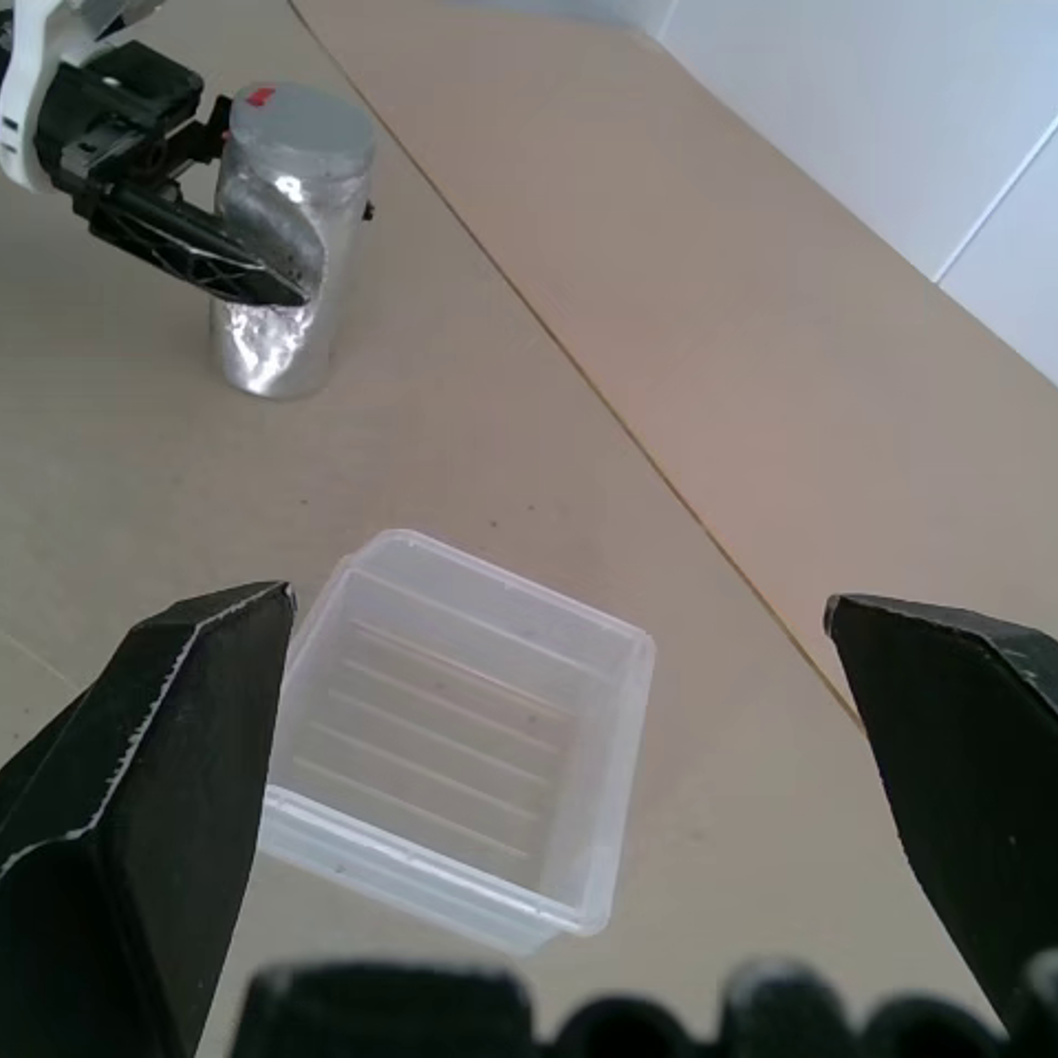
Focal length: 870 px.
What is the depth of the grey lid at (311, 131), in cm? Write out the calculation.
Actual size ~ 5.2 cm
Edge pixels: (232, 131), (373, 131)
Size in pixels = 373 - 232 = 141 px
Depth = focal length * actual size / size in pixels = 870 * 5.2 / 141 = 32.1 cm
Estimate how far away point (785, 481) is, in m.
0.450
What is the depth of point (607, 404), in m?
0.448
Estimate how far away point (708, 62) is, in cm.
80.2
